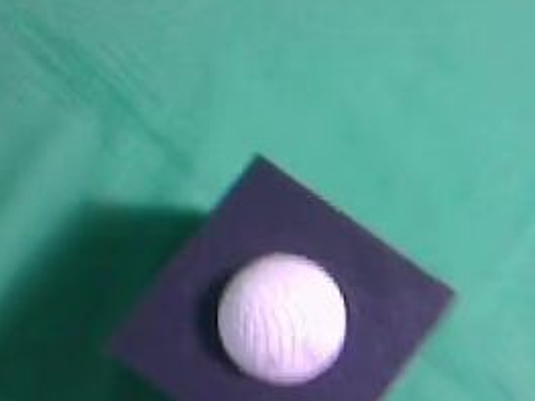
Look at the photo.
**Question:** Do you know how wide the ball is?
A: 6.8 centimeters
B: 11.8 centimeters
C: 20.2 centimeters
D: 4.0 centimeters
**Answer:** D

